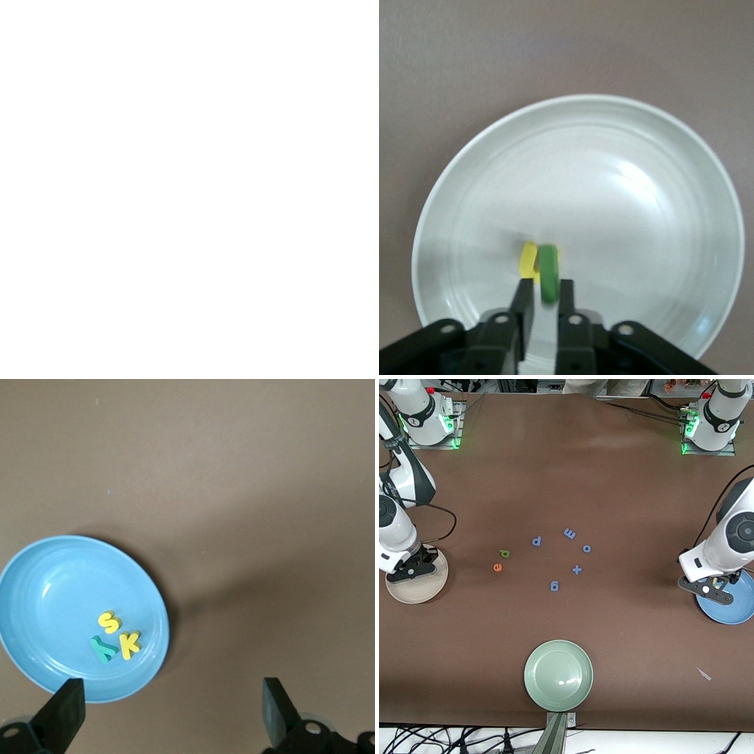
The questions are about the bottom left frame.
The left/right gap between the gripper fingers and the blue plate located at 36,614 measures 17 centimetres left.
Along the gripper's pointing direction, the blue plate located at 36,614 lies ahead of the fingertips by 18 centimetres.
